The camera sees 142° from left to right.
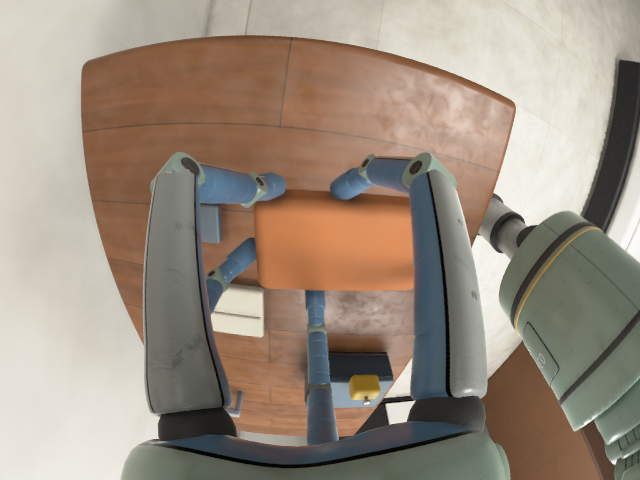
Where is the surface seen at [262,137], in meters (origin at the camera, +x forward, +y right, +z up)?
(0.348, -0.083, 0.148)

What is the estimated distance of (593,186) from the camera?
49.37 inches

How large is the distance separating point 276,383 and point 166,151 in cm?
66.7

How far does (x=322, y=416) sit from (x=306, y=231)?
104 millimetres

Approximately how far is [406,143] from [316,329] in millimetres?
308

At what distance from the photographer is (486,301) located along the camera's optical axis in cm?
176.6

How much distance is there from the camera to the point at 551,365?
0.270 m

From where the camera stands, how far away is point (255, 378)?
2.176ft

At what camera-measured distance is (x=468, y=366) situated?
0.036 meters

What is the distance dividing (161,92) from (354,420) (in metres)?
1.178

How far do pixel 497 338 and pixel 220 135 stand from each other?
286.4 cm

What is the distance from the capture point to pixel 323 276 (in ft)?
0.568

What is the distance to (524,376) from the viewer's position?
1988mm

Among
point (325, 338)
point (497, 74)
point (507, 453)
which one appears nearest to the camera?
point (325, 338)

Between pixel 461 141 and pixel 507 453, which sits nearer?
pixel 461 141

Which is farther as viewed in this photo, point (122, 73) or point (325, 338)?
point (122, 73)

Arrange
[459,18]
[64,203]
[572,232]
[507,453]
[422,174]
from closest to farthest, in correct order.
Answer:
[422,174] < [572,232] < [64,203] < [459,18] < [507,453]

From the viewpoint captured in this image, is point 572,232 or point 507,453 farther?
point 507,453

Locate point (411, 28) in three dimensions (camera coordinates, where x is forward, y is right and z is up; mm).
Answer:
(867, 426, 985)

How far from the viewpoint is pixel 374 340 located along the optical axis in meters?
0.583

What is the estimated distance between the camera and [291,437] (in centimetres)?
276.2

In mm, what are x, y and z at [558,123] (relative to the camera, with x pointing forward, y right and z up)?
(1045, 1550, 757)

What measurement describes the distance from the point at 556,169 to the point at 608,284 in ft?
5.431
